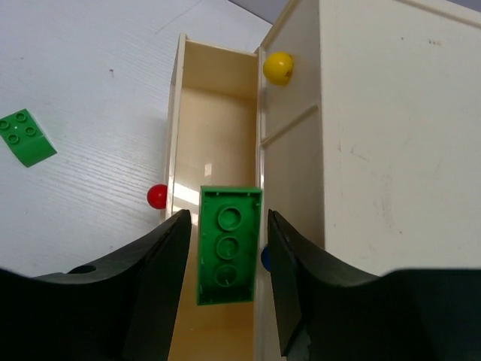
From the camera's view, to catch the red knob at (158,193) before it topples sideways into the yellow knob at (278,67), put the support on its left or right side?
right
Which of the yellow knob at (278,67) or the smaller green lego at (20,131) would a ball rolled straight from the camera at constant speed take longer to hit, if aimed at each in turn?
the smaller green lego
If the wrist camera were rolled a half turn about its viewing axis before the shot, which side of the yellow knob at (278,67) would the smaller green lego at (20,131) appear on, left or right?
right
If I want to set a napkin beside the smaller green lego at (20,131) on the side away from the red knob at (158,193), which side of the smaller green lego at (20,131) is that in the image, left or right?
left
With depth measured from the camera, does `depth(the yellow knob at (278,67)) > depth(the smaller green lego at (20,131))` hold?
no
